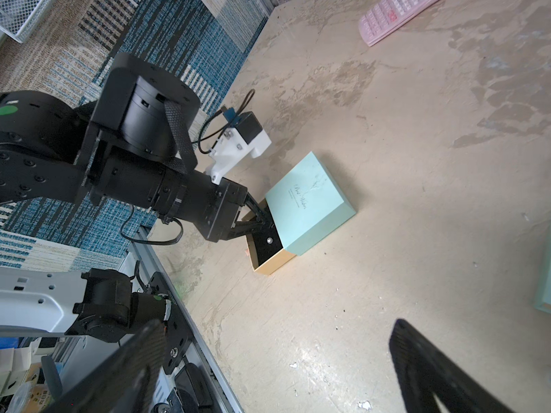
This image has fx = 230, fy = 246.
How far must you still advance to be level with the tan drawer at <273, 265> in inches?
7.5 in

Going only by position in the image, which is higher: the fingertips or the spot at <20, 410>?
The fingertips

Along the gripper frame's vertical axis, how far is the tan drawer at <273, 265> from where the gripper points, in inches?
5.0 in down

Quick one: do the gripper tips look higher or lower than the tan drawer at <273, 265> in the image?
Lower

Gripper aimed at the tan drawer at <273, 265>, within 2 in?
No

